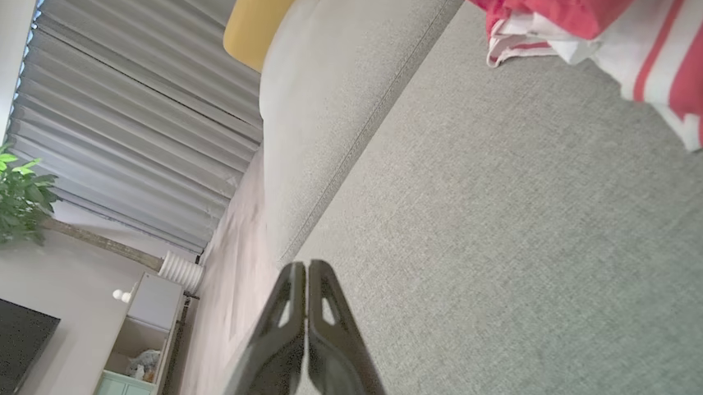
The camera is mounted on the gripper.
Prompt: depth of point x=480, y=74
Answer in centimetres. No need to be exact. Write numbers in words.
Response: twenty-nine centimetres

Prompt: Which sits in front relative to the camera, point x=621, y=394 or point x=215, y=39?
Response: point x=621, y=394

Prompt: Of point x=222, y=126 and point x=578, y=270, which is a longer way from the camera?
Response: point x=222, y=126

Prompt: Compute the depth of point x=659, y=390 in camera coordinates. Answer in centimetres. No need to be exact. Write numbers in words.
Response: thirteen centimetres

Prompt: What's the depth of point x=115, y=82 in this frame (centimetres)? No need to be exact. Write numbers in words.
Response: three hundred twenty-nine centimetres

